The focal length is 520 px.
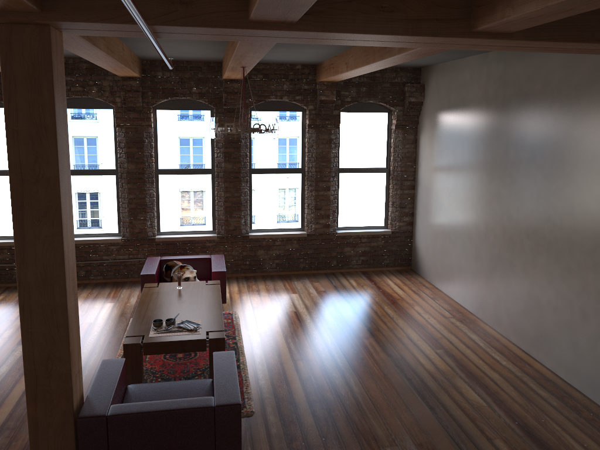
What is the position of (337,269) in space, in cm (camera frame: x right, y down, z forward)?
(64, 116, 878)

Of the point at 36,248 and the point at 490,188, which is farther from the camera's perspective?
the point at 490,188

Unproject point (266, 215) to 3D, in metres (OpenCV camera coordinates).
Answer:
(-0.55, 0.24, 8.58)

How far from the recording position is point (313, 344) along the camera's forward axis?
5.94m

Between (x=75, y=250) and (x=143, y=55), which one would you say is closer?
(x=143, y=55)

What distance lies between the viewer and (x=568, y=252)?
5093 millimetres

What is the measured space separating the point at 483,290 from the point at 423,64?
3.48 metres

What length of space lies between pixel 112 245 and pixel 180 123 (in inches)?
85.5

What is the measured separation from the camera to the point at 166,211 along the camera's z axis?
8.28 metres

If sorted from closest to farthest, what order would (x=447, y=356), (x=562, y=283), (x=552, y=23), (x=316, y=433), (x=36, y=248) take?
(x=36, y=248) → (x=552, y=23) → (x=316, y=433) → (x=562, y=283) → (x=447, y=356)

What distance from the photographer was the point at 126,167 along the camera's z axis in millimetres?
7912

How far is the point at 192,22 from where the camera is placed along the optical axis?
3.13 metres

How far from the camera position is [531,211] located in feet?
18.5

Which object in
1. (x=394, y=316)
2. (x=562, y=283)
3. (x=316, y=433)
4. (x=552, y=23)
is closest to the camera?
(x=552, y=23)

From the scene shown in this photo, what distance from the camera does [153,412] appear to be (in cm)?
347

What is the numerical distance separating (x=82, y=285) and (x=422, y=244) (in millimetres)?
5389

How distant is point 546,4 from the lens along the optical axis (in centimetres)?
267

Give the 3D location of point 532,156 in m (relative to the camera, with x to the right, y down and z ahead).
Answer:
(2.52, -0.48, 5.62)

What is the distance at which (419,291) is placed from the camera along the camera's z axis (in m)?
7.81

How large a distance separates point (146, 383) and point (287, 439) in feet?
4.07

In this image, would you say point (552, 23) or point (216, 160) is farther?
point (216, 160)

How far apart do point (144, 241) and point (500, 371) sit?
5.40 meters

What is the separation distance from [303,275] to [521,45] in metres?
5.55
